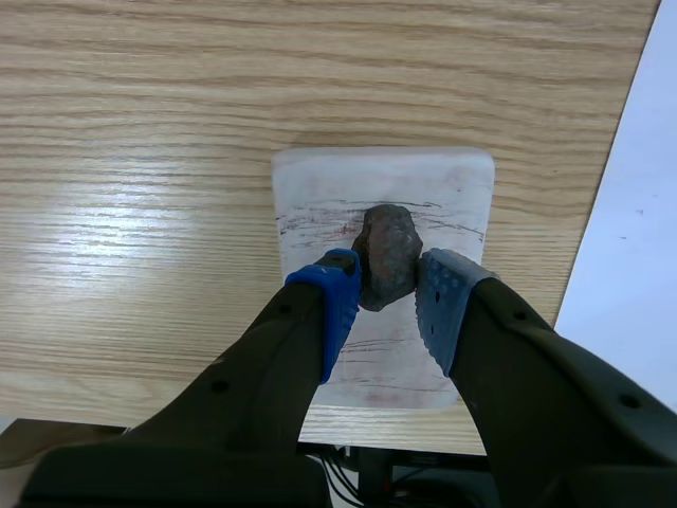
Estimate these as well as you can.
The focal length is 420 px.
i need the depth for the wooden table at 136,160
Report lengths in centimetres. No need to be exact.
13 cm
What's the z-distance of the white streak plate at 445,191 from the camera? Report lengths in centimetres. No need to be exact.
12 cm
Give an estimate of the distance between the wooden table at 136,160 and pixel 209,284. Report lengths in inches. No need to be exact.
2 in
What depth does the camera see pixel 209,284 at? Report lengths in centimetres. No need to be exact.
15 cm
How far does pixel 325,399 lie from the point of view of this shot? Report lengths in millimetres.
165 mm
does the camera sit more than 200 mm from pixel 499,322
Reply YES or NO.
NO
